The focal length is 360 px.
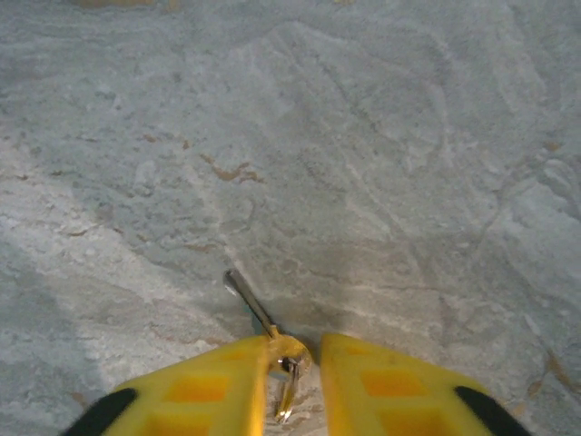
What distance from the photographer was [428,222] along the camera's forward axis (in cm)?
8.1

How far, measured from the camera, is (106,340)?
0.338 feet

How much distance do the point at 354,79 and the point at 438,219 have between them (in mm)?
37

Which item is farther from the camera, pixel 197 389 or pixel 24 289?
pixel 24 289

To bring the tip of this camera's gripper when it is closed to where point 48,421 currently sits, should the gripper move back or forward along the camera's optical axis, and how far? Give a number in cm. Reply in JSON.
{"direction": "forward", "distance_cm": 2.0}

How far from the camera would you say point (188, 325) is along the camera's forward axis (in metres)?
0.098

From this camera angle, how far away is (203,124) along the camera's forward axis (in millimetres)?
84

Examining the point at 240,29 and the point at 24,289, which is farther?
the point at 24,289

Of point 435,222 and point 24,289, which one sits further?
point 24,289

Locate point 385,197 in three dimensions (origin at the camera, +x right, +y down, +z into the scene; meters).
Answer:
(0.022, -0.005, 0.081)

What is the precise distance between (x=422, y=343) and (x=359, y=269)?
2.5 centimetres

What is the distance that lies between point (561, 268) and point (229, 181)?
0.259 ft

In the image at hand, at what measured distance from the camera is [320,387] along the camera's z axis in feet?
0.313

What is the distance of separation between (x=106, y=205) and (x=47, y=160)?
2.0 cm

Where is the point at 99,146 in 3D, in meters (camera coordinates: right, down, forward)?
(-0.049, -0.018, 0.089)

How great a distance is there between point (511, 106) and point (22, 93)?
0.116 m

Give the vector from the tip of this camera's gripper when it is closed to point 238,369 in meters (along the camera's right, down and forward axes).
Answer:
(-0.012, -0.005, -0.021)

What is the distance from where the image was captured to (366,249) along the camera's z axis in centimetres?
8.5

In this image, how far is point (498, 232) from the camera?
7.9cm

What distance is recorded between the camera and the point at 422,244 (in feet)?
0.271

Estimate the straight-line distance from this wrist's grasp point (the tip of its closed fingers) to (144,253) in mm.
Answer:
48

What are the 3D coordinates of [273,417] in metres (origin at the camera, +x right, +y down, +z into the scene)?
(-0.005, 0.056, 0.099)

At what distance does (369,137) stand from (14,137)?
9.1 centimetres

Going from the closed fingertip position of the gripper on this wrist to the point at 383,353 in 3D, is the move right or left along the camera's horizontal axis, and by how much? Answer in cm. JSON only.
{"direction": "right", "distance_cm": 1.9}

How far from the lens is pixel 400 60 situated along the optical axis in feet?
0.244
